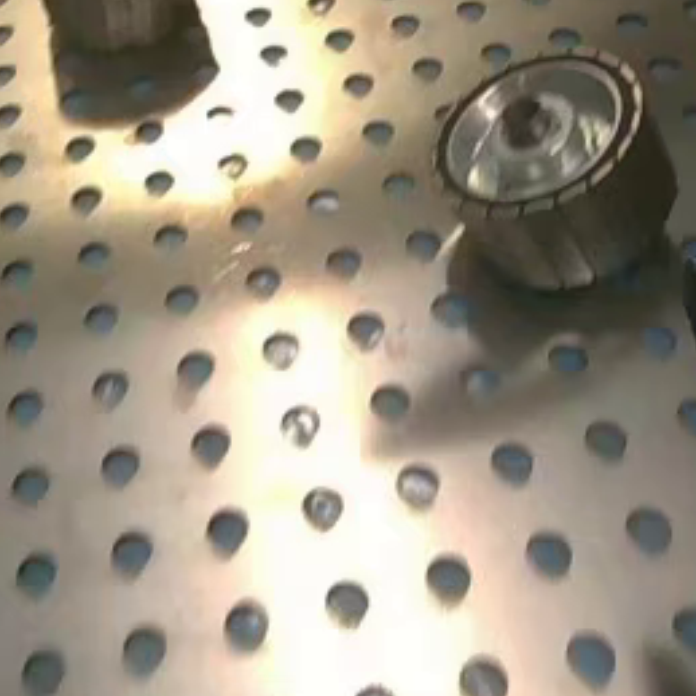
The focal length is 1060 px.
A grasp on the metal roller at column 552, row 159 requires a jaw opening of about 3.5 cm.
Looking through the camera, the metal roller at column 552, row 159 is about 17.8 cm away.
